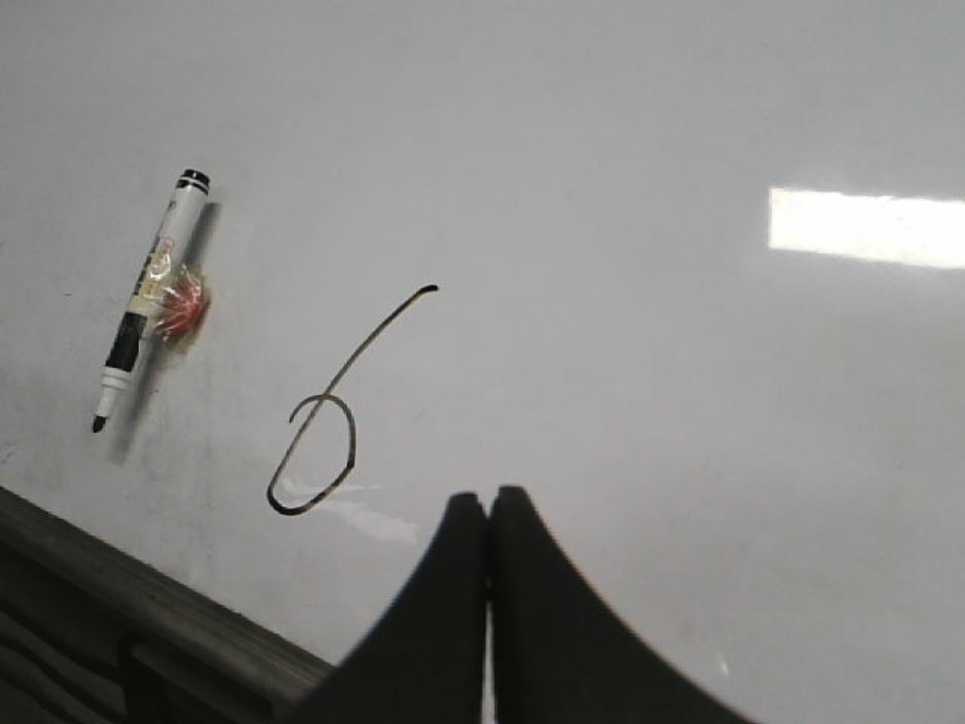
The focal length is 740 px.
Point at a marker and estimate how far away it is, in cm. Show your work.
Location: (183, 214)
Edges: (95, 432), (199, 172)
Span in the image = √((199 − 95)² + (432 − 172)²) = 280 px
Real span ≈ 14.3 cm
Distance from the camera = focal length × real span ÷ span in the image = 740 × 14.3 ÷ 280 = 37.8 cm
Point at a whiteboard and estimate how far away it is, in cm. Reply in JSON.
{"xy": [726, 414], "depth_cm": 25.6}
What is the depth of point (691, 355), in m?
0.268
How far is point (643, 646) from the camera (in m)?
0.074
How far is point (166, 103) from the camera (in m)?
0.474
